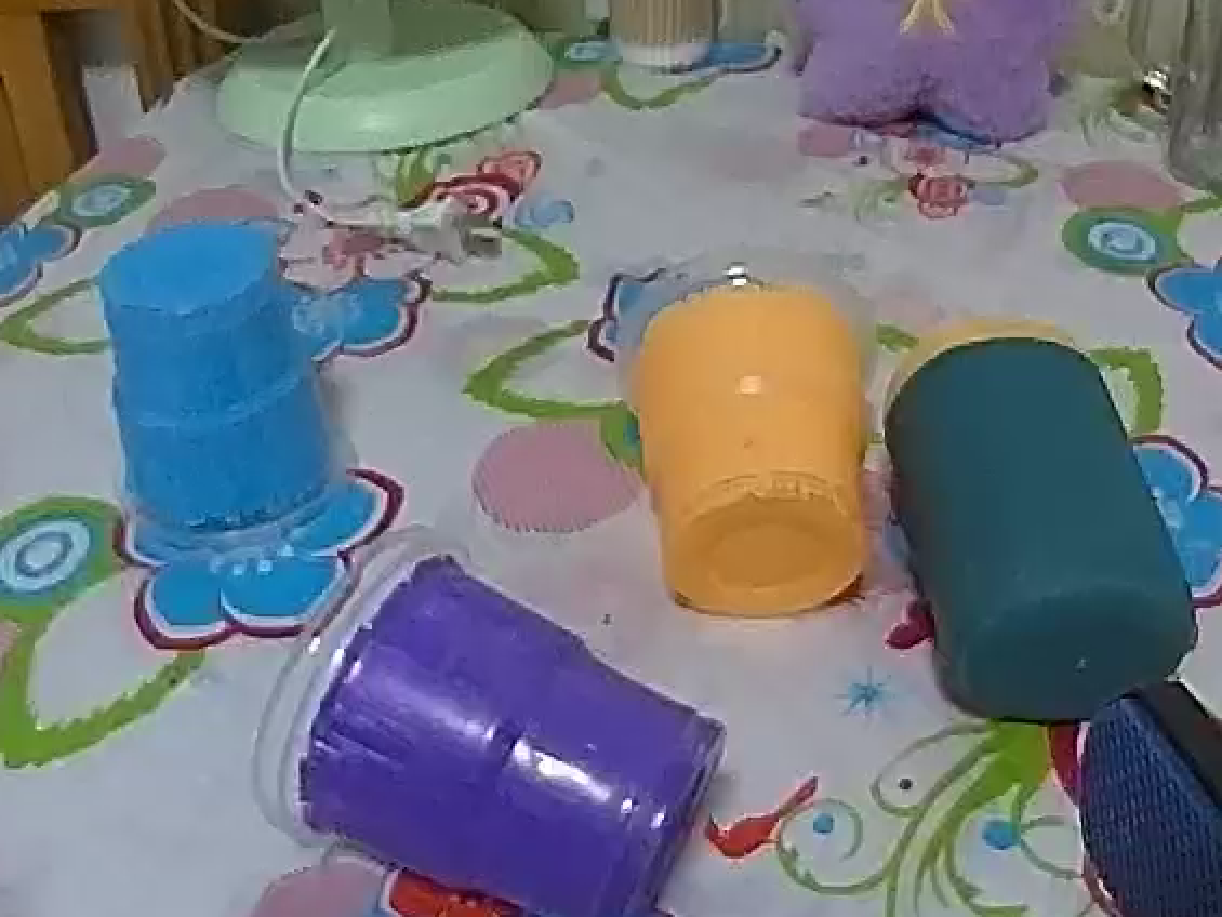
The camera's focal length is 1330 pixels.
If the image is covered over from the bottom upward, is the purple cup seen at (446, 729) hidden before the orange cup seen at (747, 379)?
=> yes
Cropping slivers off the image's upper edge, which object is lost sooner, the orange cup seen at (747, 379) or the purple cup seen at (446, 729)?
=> the orange cup
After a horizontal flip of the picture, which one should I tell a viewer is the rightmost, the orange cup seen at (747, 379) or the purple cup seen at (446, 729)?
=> the purple cup
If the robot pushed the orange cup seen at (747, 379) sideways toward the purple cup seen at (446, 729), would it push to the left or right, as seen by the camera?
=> left
